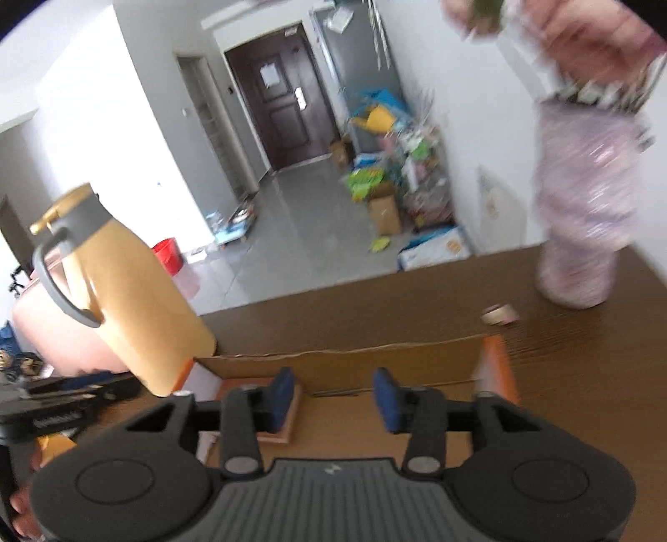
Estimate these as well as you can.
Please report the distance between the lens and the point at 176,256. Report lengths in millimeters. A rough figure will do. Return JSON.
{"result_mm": 2747}

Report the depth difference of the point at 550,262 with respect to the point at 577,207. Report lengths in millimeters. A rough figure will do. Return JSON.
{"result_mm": 86}

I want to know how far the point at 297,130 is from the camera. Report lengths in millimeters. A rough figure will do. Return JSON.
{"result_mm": 3943}

